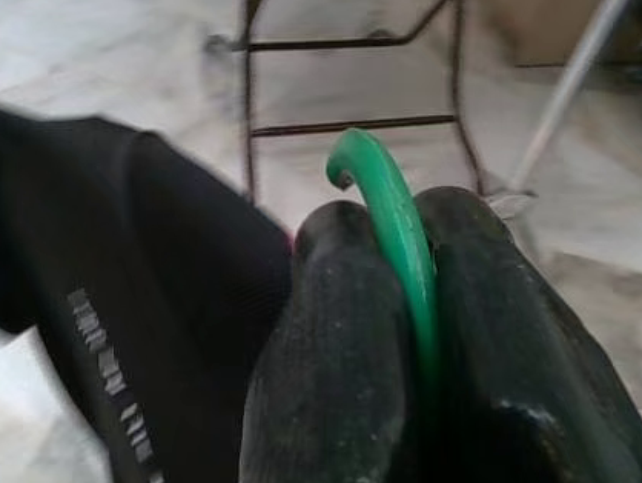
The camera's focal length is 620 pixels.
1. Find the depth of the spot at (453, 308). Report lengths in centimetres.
About 6.3 cm from the camera.
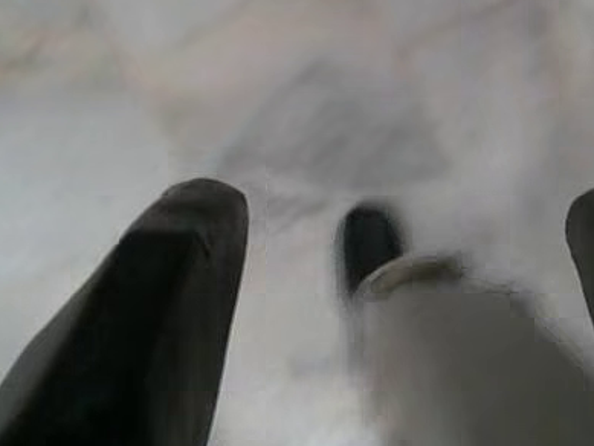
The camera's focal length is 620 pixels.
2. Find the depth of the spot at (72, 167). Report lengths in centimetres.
About 66.6 cm from the camera.
